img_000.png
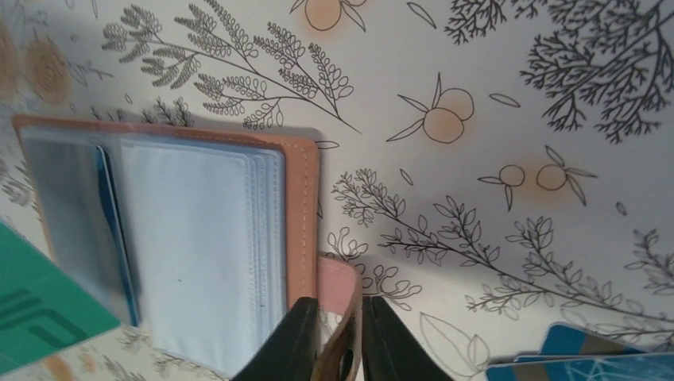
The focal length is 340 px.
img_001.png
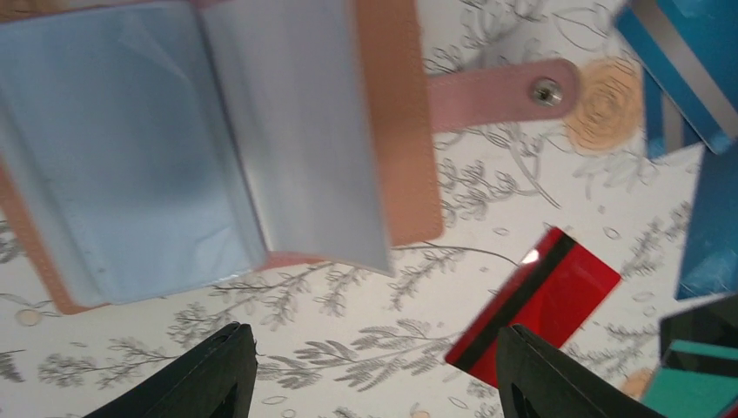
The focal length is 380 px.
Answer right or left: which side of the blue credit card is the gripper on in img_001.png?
left
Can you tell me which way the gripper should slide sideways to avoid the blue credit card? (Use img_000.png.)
right
